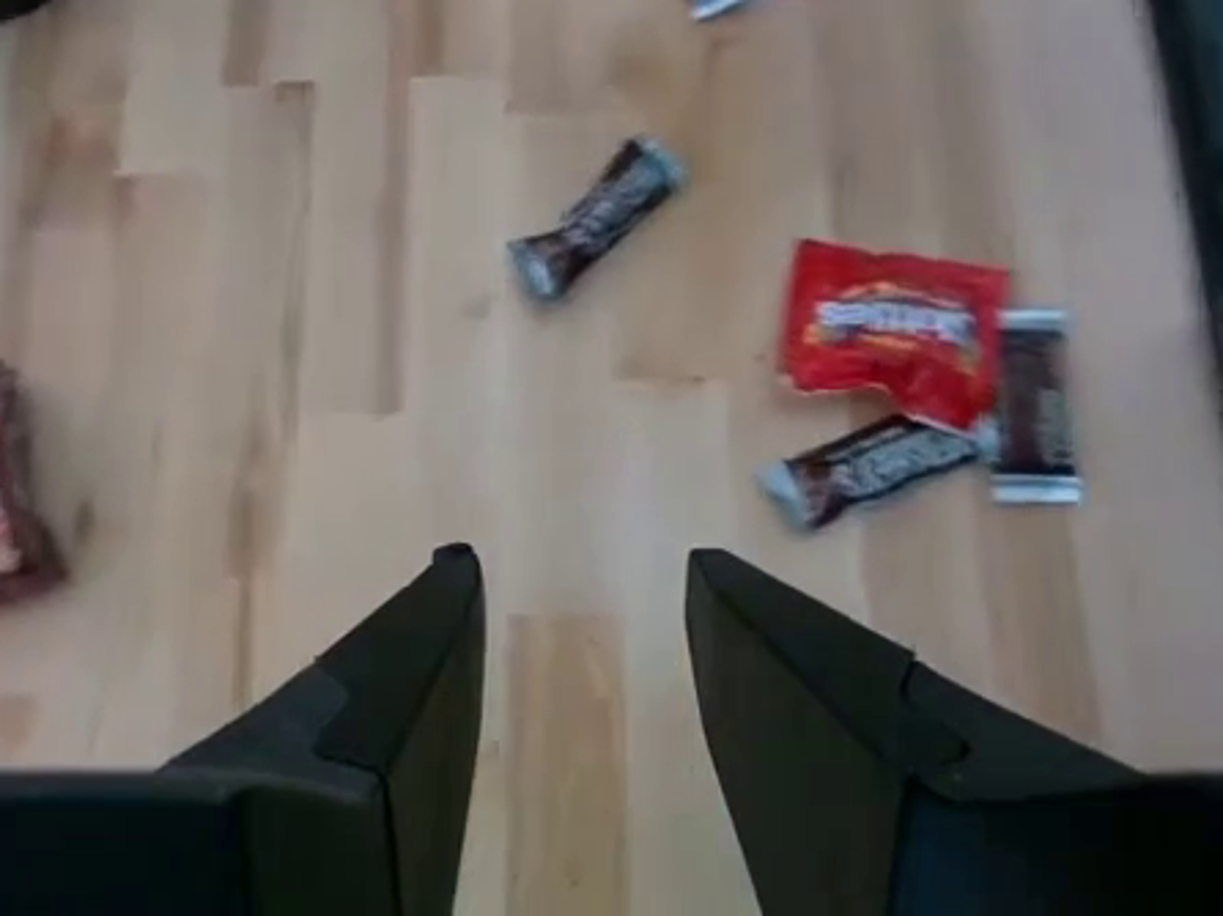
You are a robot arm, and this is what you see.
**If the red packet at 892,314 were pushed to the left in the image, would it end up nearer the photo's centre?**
yes

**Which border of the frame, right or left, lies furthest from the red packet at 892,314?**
left

